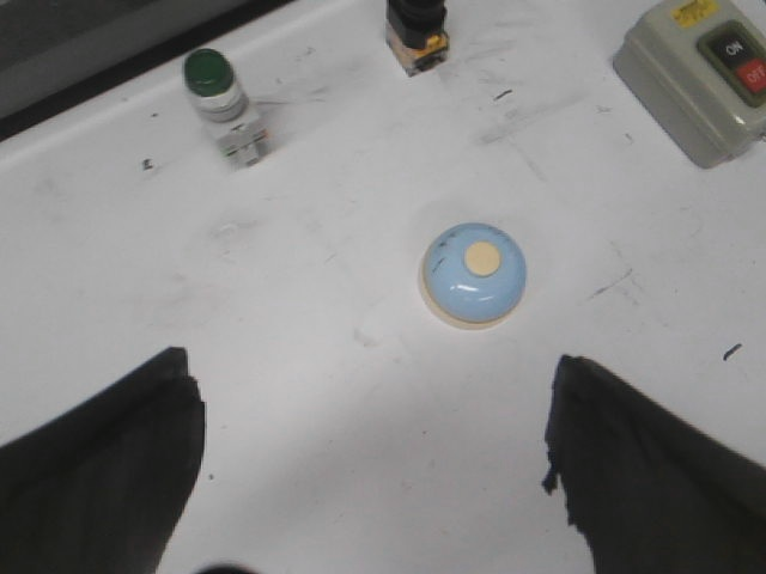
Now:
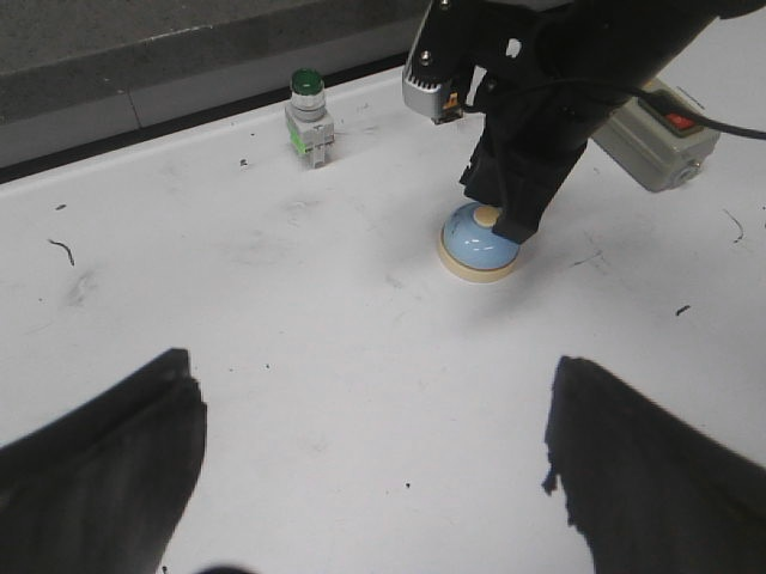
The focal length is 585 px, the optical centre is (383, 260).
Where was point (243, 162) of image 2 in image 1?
[147, 163]
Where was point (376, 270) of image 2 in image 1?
[339, 324]
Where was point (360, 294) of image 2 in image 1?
[321, 363]
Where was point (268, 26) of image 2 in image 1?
out of view
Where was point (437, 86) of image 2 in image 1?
moved
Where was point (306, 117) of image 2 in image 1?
[221, 118]
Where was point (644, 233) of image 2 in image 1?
[689, 236]
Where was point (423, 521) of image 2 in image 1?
out of view
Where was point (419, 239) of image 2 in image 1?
[394, 270]
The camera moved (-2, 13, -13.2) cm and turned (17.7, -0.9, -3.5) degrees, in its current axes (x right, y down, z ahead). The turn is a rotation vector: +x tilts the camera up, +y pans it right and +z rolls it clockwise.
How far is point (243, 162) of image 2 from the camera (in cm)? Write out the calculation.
Match in image 1: (147, 163)
Lens distortion: small
With the camera's turn undone = (147, 163) rotated by (-17.7, 0.9, 3.5) degrees = (160, 331)
Parallax in y = 331 − 162 = 169 px
Pixels from centre = 331 − 260 = 71 px
Depth = (focal length × move down − pixels from centre × move ahead) / parallax = (585 × 13 − 71 × (-13.2)) / 169 = (7605 − (-937.2)) / 169 = 8542.2 / 169 = 50.5 cm
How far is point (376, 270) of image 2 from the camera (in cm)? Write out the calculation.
Match in image 1: (339, 324)
Lens distortion: small
With the camera's turn undone = (339, 324) rotated by (-17.7, 0.9, 3.5) degrees = (335, 517)
Parallax in y = 517 − 270 = 247 px
Pixels from centre = 517 − 260 = 257 px
Depth = (focal length × move down − pixels from centre × move ahead) / parallax = (585 × 13 − 257 × (-13.2)) / 247 = (7605 − (-3392.4)) / 247 = 10997.4 / 247 = 44.5 cm
